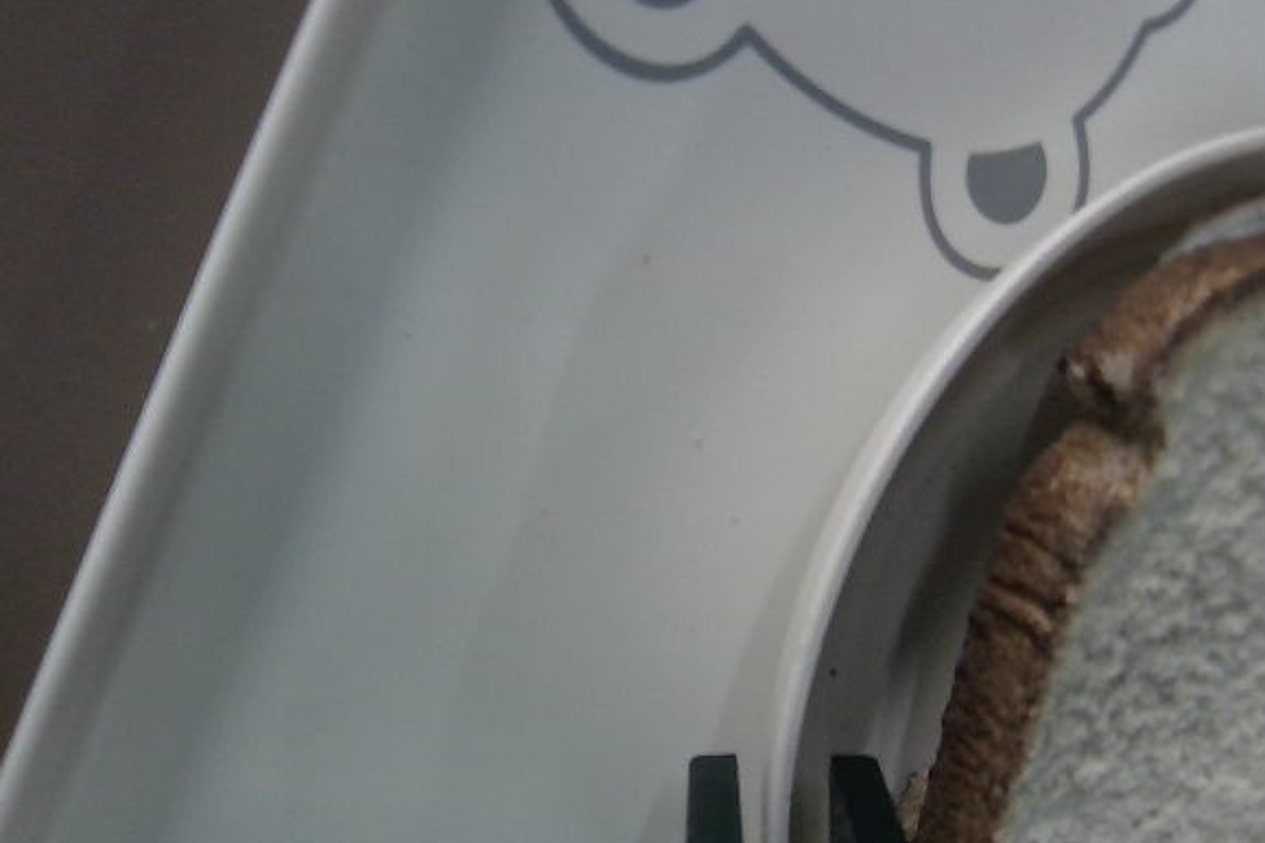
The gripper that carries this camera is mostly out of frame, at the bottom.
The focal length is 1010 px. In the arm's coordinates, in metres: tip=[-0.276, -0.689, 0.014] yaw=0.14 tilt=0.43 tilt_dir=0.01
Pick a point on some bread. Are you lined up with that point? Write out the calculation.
Bread: pixel (1172, 717)
Spot straight below the gripper: (783, 823)
Gap right in the image ≈ 0.049 m
Gap up in the image ≈ 0.020 m
Image right, in the arm's axes = (cos(yaw), sin(yaw)) = (cos(0.14), sin(0.14)) = (0.990, 0.140)
Image up, in the arm's axes = (-sin(yaw), cos(yaw)) = (-0.140, 0.990)
Move = gap right · image right + gap up · image up = 0.049 · (0.990, 0.140) + 0.020 · (-0.140, 0.990) = (0.046, 0.027) m
Target = tip + move = (-0.276, -0.689) + (0.046, 0.027) = (-0.230, -0.662) m
Distance to move = √(0.046² + 0.027²) = 0.053 m
Lined up (within 0.02 m)? 0.053 ≥ 0.02, so no
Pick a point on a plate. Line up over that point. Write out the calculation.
Plate: pixel (914, 516)
Spot straight below the gripper: (783, 823)
Gap right in the image ≈ 0.019 m
Gap up in the image ≈ 0.049 m
Image right, in the arm's axes = (cos(yaw), sin(yaw)) = (cos(0.14), sin(0.14)) = (0.990, 0.140)
Image up, in the arm's axes = (-sin(yaw), cos(yaw)) = (-0.140, 0.990)
Move = gap right · image right + gap up · image up = 0.019 · (0.990, 0.140) + 0.049 · (-0.140, 0.990) = (0.012, 0.051) m
Target = tip + move = (-0.276, -0.689) + (0.012, 0.051) = (-0.264, -0.638) m
Distance to move = √(0.012² + 0.051²) = 0.052 m
Lined up to begin with (within 0.02 m)? 0.052 ≥ 0.02, so no
